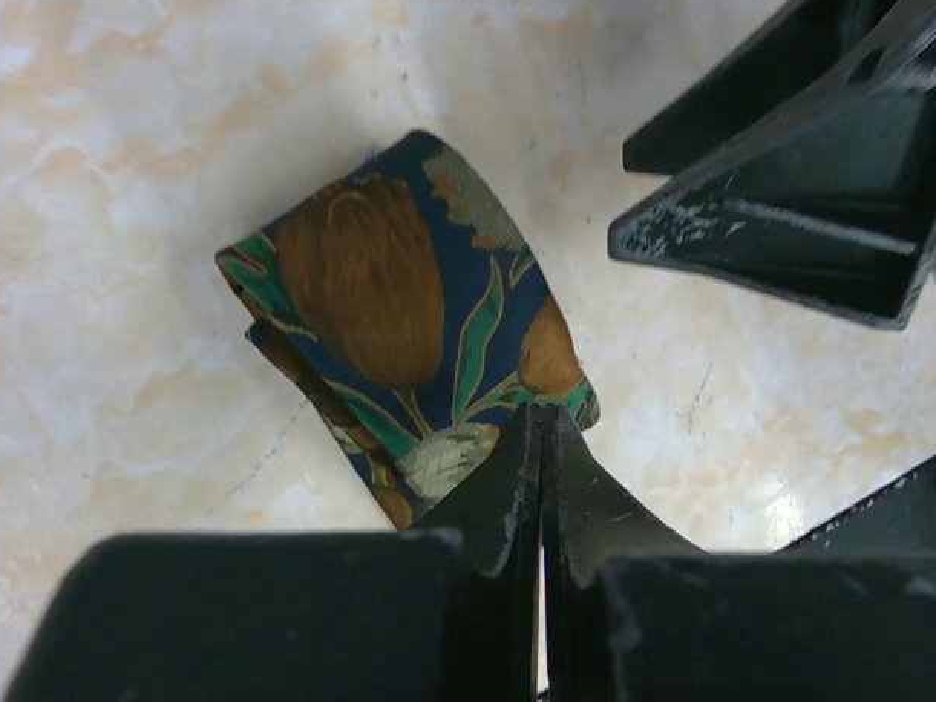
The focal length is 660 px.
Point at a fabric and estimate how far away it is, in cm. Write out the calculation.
Pixel: (389, 287)
Endpoints: (308, 397), (534, 259)
Size in pixels = sqrt((534 - 308)^2 + (397 - 259)^2) = 265 px
Real size: about 7.4 cm
Depth = focal length * real size / size in pixels = 660 * 7.4 / 265 = 18.4 cm
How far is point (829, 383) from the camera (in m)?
0.328
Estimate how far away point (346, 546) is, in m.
0.033
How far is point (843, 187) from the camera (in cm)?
16.0
